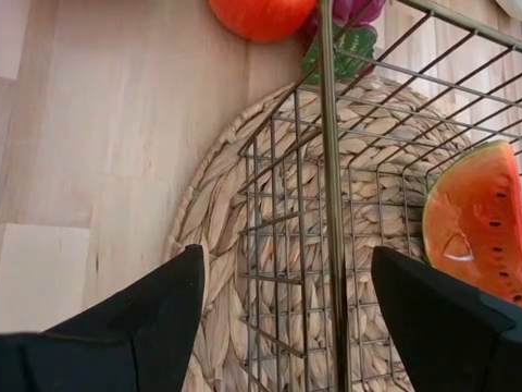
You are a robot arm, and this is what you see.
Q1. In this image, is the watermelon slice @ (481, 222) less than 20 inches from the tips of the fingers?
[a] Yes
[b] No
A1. [a]

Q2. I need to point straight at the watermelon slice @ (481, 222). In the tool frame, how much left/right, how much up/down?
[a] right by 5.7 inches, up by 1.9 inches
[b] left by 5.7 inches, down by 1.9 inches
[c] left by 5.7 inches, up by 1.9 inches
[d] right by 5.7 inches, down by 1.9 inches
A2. [d]

